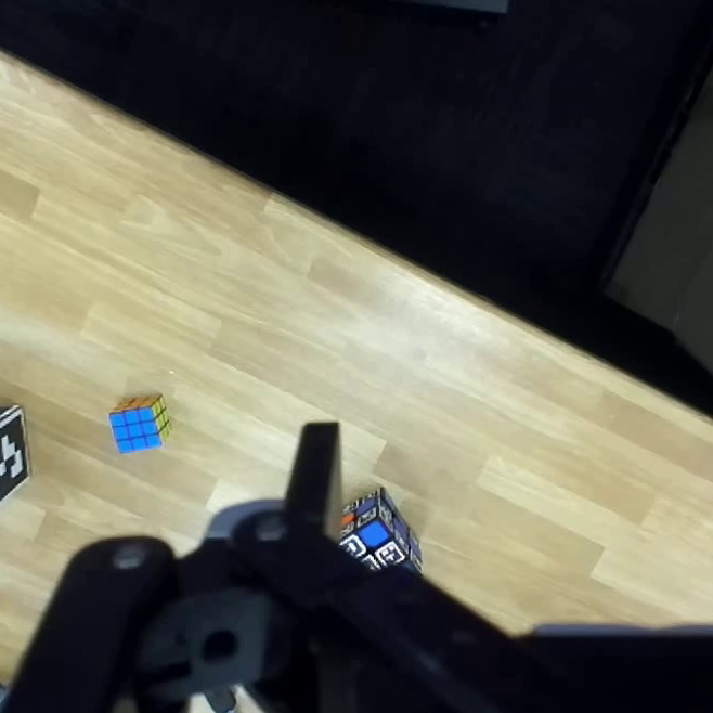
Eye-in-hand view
With pixel rows counted downward from the top edge, which has the smaller row number, the bigger patterned cube at (x=380, y=541) or the small cube at (x=139, y=419)?
[a] the small cube
[b] the bigger patterned cube
[a] the small cube
If a card slides sideways across the lens and the small cube at (x=139, y=419) is still visible after the bigger patterned cube at (x=380, y=541) is hidden, which side did the card come from, right or left?
[a] left
[b] right
[b] right
Shifting my gaze from the small cube at (x=139, y=419) to the bigger patterned cube at (x=380, y=541) in this shot, do my eyes move left or right?
[a] left
[b] right
[b] right
